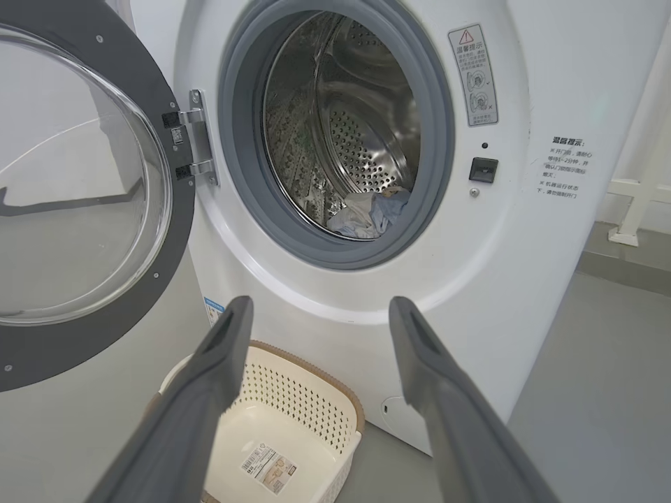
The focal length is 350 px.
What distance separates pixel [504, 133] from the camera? ~28.8cm
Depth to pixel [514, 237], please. ~30.6cm
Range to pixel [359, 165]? ~70.7cm
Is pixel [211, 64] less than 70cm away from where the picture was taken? yes
